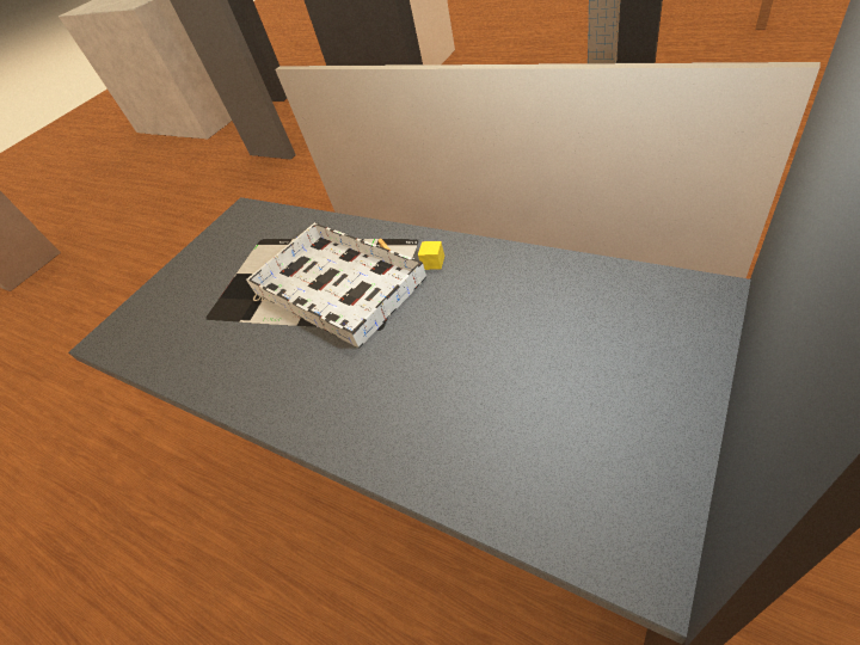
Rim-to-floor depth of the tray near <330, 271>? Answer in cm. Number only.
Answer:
4
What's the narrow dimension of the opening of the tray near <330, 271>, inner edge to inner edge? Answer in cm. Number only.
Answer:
19
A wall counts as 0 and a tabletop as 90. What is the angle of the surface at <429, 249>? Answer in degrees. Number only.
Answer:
88
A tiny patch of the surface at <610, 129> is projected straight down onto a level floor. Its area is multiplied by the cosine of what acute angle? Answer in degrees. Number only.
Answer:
90
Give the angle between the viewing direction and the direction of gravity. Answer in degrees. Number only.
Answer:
44
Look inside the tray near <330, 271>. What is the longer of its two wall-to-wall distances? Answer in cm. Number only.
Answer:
30
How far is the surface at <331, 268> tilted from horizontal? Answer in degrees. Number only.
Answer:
0
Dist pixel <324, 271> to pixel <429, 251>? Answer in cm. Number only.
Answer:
23
